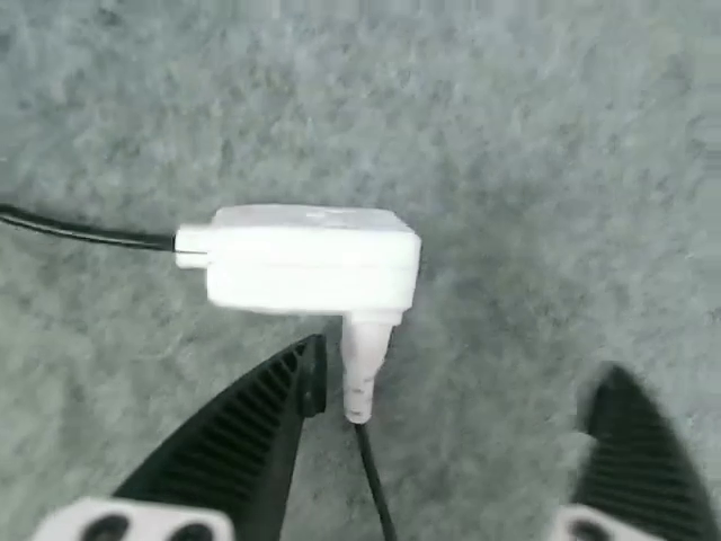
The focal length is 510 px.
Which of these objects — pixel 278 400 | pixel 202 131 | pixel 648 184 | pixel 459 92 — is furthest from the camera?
pixel 648 184

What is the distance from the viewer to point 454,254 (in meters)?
0.162

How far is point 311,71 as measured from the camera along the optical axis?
0.139 metres

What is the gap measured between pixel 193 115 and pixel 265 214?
0.032 meters

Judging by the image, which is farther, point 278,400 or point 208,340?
point 208,340

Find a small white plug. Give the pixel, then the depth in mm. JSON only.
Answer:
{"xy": [357, 360], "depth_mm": 137}

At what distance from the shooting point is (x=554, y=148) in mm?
169

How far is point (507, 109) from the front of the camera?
6.32 inches

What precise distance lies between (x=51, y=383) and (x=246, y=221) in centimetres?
6.5

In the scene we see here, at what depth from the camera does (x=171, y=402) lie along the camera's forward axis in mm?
139

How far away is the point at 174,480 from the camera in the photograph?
0.264 feet

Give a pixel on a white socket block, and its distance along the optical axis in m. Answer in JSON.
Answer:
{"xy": [304, 256], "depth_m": 0.117}

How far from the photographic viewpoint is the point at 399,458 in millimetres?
166

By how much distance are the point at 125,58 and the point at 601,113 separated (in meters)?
0.146

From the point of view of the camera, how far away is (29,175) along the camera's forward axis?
0.120 meters

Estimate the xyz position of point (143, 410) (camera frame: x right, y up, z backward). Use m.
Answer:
(-0.061, -0.037, -0.137)

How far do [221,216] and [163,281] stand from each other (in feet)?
0.083

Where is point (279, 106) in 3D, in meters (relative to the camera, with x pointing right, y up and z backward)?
(-0.024, 0.044, -0.137)

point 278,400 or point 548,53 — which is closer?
point 278,400
